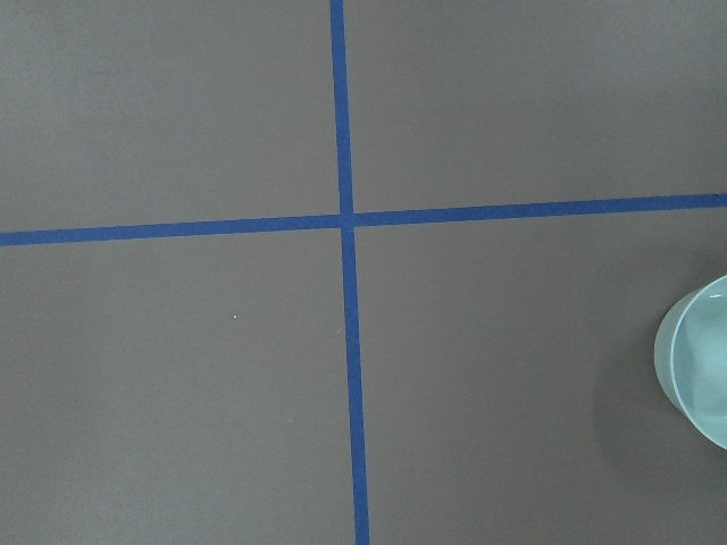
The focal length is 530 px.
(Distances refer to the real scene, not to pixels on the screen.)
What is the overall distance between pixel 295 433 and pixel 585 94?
32.7 cm

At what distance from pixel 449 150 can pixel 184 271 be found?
21.7cm

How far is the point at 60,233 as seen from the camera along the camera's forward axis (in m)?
0.399

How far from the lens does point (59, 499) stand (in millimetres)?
392

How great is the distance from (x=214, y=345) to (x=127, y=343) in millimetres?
65

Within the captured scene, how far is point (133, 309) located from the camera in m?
0.395

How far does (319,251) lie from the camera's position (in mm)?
391

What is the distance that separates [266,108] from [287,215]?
82mm

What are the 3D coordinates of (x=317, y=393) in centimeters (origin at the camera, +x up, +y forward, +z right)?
(-8.7, 38.7, -3.4)

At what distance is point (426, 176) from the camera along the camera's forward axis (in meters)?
0.390

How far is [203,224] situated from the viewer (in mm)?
395

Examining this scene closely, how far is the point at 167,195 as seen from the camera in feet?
1.302

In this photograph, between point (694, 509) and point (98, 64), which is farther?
point (98, 64)

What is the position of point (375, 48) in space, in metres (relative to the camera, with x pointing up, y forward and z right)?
(0.170, 0.395, 0.009)

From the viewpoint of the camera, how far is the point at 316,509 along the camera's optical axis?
15.14 inches

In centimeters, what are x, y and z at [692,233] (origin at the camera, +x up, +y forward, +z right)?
(3.0, 38.1, 23.8)

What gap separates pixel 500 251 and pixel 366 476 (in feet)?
0.627

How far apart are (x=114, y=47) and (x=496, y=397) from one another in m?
0.391

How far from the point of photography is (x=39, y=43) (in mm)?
405
